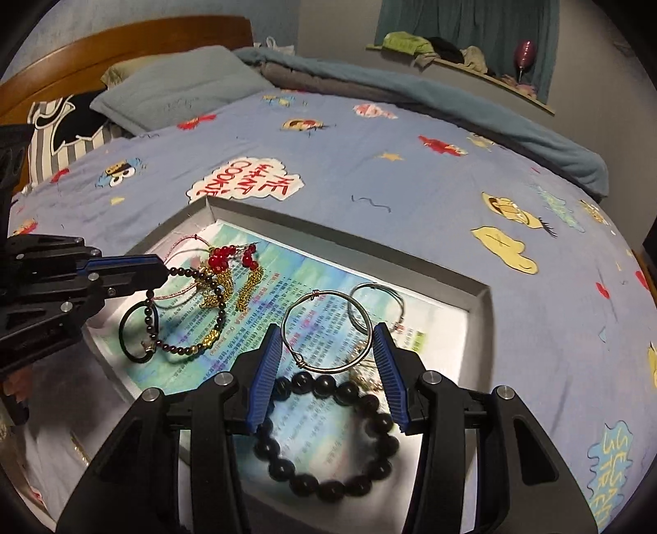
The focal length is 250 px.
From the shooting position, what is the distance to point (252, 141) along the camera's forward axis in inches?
17.55

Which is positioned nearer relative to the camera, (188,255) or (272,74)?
(188,255)

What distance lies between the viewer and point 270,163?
14.45 inches

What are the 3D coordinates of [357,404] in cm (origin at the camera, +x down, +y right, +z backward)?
(8.2, 2.0, -13.6)

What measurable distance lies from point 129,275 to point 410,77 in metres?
1.10

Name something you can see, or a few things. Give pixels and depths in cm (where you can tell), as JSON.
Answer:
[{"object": "wooden headboard", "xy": [123, 45]}, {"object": "cartoon-print bedsheet", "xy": [411, 173], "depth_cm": 38.3}]

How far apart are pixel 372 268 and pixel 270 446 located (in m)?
0.15

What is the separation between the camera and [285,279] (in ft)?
0.69

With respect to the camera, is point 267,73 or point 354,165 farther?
point 267,73

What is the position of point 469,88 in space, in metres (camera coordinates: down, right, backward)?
(-1.404, 1.126, -1.350)

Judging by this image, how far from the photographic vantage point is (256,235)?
0.805 ft

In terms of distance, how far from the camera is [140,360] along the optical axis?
144mm

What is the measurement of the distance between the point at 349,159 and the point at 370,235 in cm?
20.7

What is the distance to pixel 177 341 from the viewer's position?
0.535 feet

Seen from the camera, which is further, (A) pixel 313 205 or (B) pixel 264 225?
(A) pixel 313 205

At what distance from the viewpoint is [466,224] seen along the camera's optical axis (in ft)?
0.94

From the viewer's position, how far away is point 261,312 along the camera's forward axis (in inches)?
7.38

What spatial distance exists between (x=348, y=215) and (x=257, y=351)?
215 millimetres
